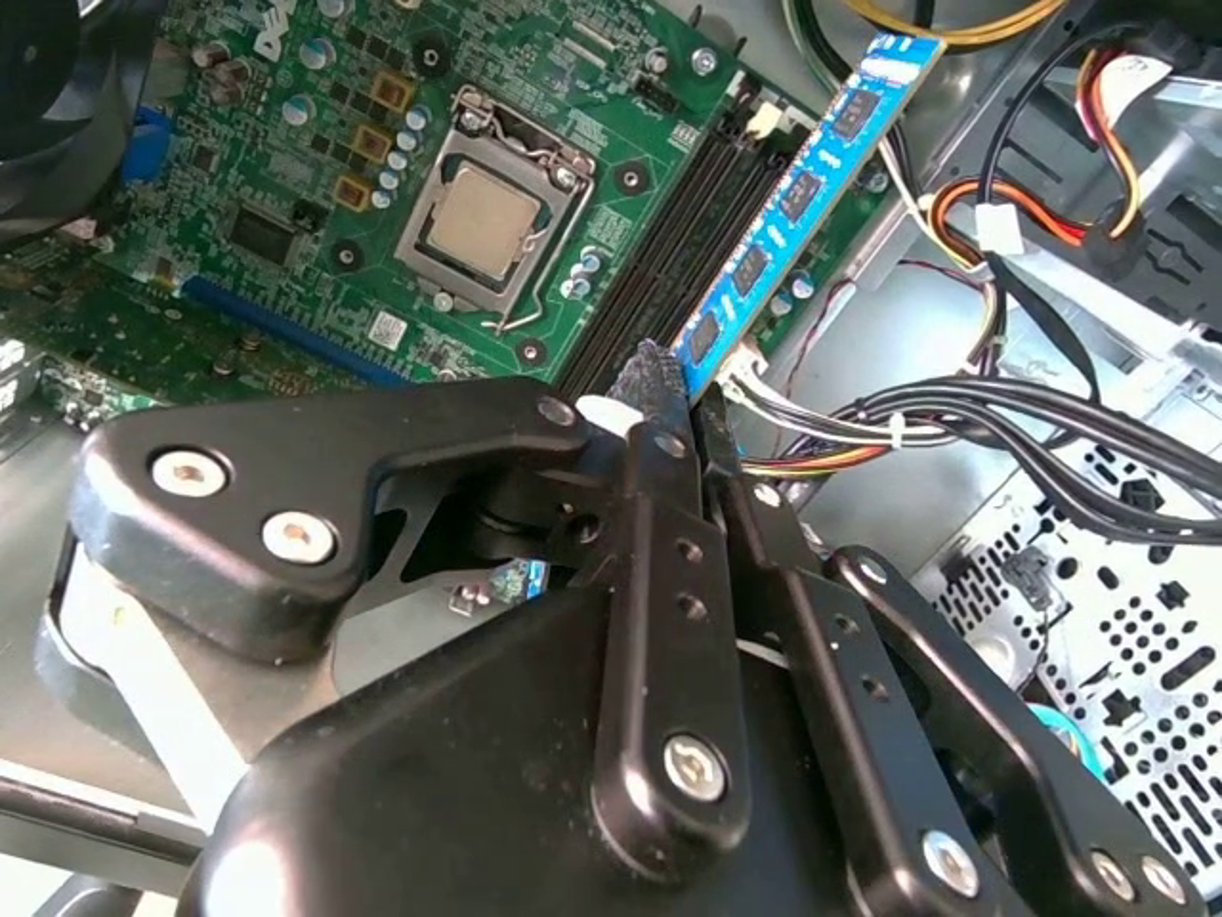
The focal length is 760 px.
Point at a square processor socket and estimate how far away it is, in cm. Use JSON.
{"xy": [485, 218], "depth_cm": 26.0}
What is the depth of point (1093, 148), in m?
0.258
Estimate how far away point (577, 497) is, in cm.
11.3
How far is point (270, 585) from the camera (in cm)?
6.8
